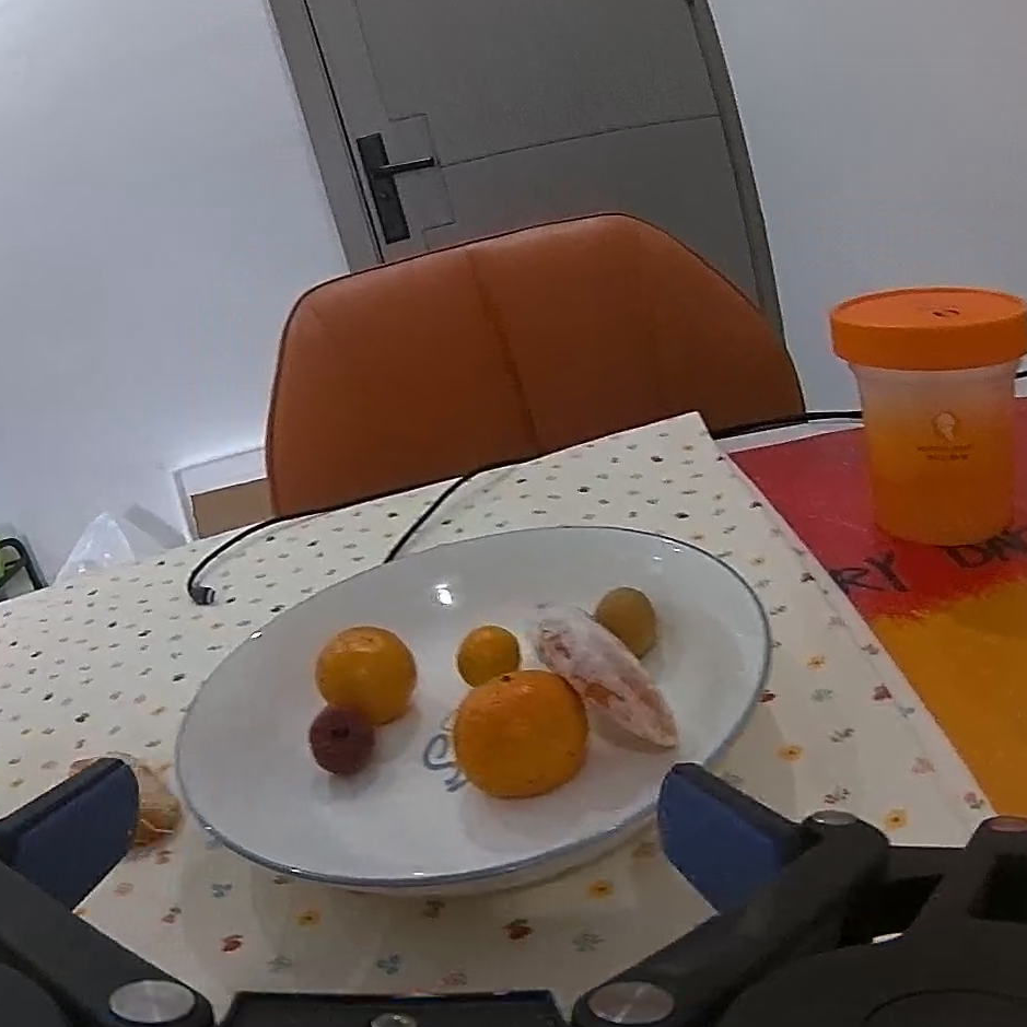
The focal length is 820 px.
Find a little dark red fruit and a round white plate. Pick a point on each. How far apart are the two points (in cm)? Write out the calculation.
Little dark red fruit: at (341, 742), depth ~ 28.2 cm
Round white plate: at (722, 616), depth ~ 26.6 cm
Gap across the image ~ 13.9 cm
Depth gap = 28.2 - 26.6 = 1.6 cm
Straight-line distance = sqrt(gap across the image**2 + depth gap**2) = sqrt(13.9**2 + 1.6**2) = 14.0 cm
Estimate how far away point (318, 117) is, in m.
1.500
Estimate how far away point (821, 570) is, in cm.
31.8
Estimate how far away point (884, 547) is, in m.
0.335
